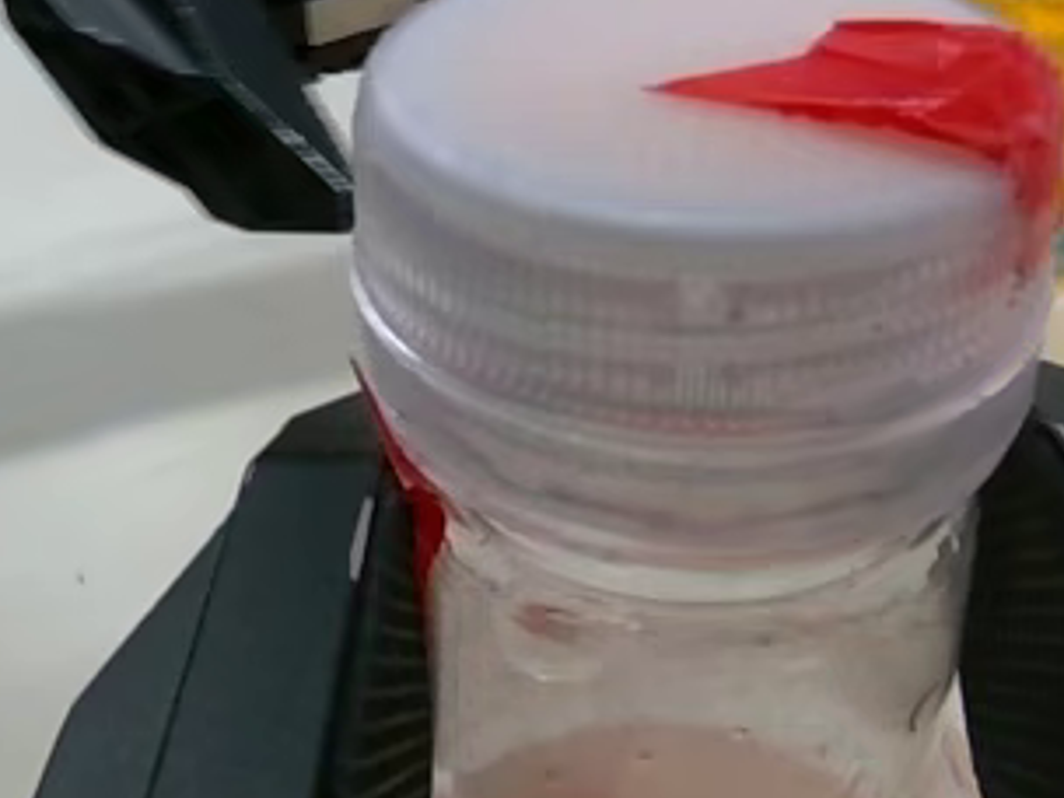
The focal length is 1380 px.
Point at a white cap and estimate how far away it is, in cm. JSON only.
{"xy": [673, 330], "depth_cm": 6.2}
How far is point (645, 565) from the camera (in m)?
0.071
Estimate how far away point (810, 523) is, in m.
0.069
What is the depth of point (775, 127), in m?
0.068
